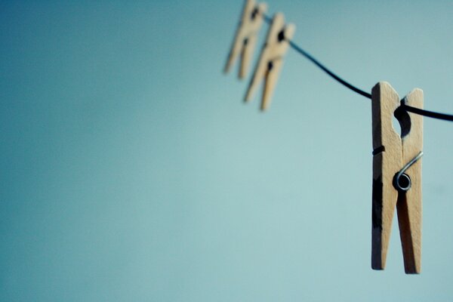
- In this picture, how far from the camera is point column 388, row 154?
A. 36.7 centimeters B. 20.8 centimeters
- B.
- Let me know the depth of the clothespin leg located at column 383, row 170.
A. 80.7 centimeters B. 20.7 centimeters C. 40.8 centimeters
- B.
- Looking at this photo, what's the depth of point column 415, row 253?
A. 21.1 centimeters B. 39.5 centimeters
- A.
- If you measured straight from point column 388, row 154 to the clothespin leg located at column 383, row 170 with a ruler, what would you get?
- 0.7 centimeters
- From this vantage point, how far off is point column 401, row 149?
A. 7.0 centimeters B. 12.2 centimeters C. 21.1 centimeters D. 4.1 centimeters
- C.
- Can you estimate how far point column 401, row 149 is from point column 414, row 236?
A. 3.6 centimeters B. 1.7 centimeters
- A.
- How far is point column 414, row 236 from me, looking through this camera?
A. 31.2 centimeters B. 45.6 centimeters C. 21.3 centimeters D. 14.5 centimeters
- C.
